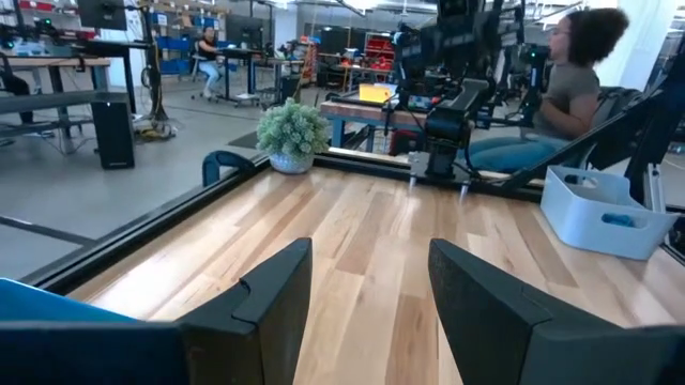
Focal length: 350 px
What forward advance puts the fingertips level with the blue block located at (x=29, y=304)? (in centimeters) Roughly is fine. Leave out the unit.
11

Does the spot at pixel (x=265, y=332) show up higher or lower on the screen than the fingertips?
lower

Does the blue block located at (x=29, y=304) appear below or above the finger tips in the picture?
below

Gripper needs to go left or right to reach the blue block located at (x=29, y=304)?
left

